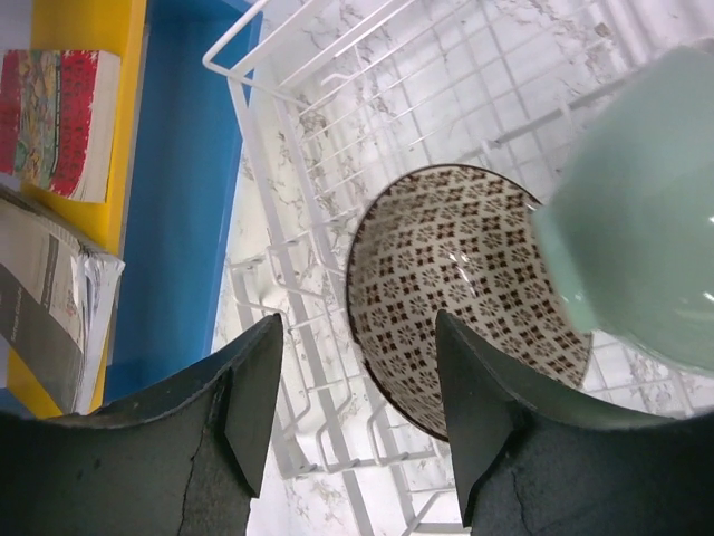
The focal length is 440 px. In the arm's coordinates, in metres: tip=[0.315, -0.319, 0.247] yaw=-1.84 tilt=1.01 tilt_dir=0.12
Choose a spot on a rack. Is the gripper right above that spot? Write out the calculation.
Rack: pixel (373, 92)
Going straight down, the gripper lands at: (515, 296)
Offset right in the image: about -0.124 m
Offset up in the image: about 0.192 m
Image right, in the arm's axes = (cos(yaw), sin(yaw)) = (cos(-1.84), sin(-1.84)) = (-0.266, -0.964)
Image up, in the arm's axes = (-sin(yaw), cos(yaw)) = (0.964, -0.266)
Move = offset right * image right + offset up * image up = -0.124 * (-0.266, -0.964) + 0.192 * (0.964, -0.266) = (0.218, 0.068) m
Goal = tip + move = (0.315, -0.319) + (0.218, 0.068) = (0.533, -0.251) m
Distance to move = sqrt(0.218^2 + 0.068^2) = 0.228 m
Lined up (within 0.02 m)? 0.228 >= 0.02, so no
